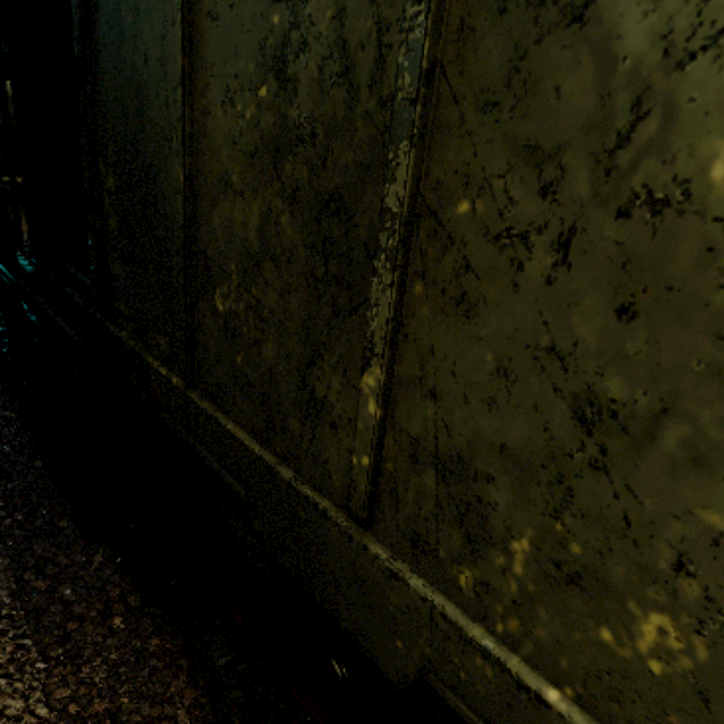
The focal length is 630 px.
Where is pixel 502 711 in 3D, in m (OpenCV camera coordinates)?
(0.34, 0.85, 1.47)

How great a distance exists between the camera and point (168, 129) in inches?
108

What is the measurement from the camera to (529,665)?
1.42 meters

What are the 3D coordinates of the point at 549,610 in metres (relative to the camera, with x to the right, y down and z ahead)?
(0.41, 0.55, 1.37)

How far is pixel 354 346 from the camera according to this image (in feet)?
6.08

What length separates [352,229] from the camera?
5.94 feet

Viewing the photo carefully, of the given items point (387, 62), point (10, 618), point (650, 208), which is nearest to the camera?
point (650, 208)

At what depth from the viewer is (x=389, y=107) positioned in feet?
5.42

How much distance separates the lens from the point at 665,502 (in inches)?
45.7

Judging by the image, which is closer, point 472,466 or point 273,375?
point 472,466

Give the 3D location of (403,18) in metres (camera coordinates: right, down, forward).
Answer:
(0.08, -0.73, 1.52)

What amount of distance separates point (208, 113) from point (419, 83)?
1.20 m

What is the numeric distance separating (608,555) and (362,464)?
2.39 feet

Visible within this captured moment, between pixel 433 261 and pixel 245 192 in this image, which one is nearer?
pixel 433 261

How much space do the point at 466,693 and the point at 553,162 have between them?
1246 mm

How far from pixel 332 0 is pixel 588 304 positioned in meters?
1.10

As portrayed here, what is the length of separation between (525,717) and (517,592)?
0.96 ft

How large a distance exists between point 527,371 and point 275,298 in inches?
41.6

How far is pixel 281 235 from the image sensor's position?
211 cm

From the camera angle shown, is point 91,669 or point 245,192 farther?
point 91,669

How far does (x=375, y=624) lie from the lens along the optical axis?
6.06 ft

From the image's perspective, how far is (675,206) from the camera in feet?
3.71

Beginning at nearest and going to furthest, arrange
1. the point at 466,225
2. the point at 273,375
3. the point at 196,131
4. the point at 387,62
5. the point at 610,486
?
the point at 610,486
the point at 466,225
the point at 387,62
the point at 273,375
the point at 196,131
